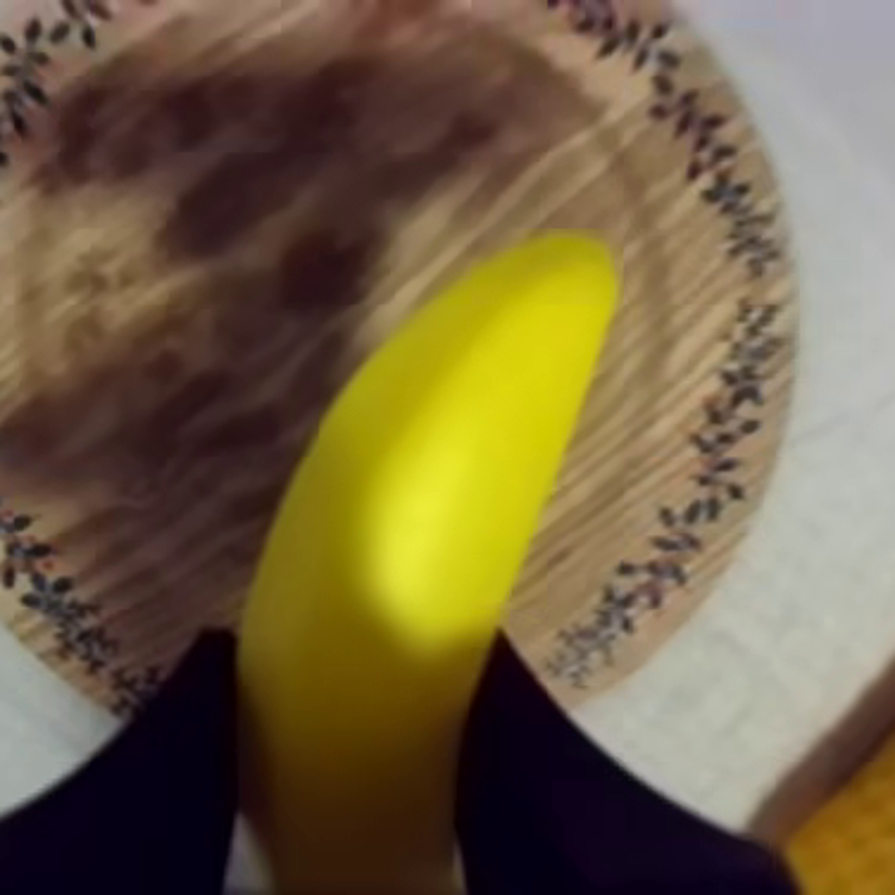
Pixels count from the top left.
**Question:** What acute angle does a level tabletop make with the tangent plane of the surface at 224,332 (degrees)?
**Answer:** Roughly 1 degree

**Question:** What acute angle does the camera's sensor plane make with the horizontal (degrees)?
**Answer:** Roughly 11 degrees

